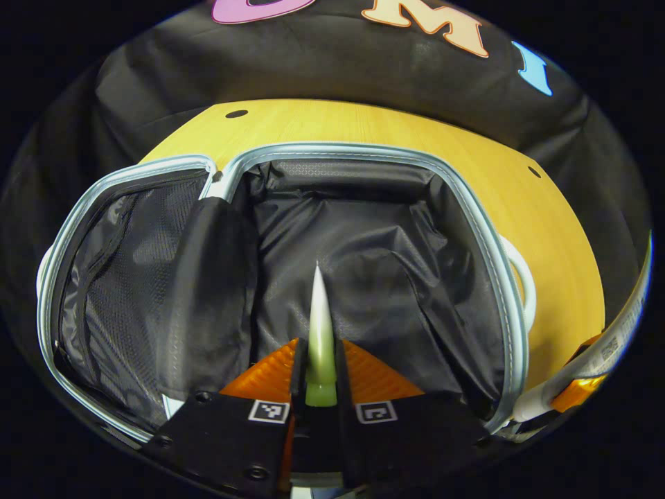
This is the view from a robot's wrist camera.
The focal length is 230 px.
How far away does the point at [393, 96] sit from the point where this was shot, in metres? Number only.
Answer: 0.436
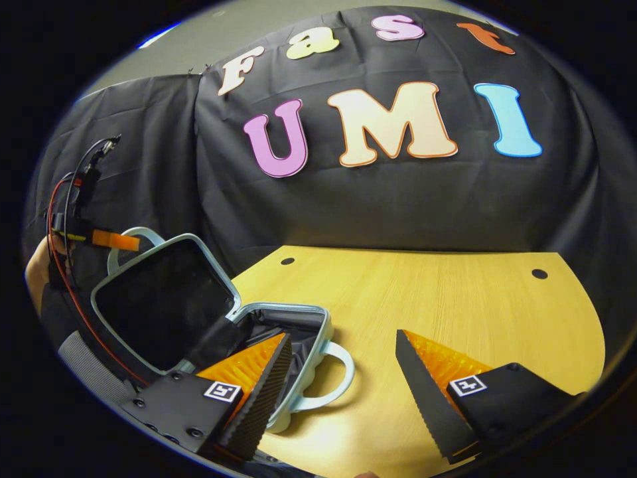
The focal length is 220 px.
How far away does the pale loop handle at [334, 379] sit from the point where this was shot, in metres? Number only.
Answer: 0.302
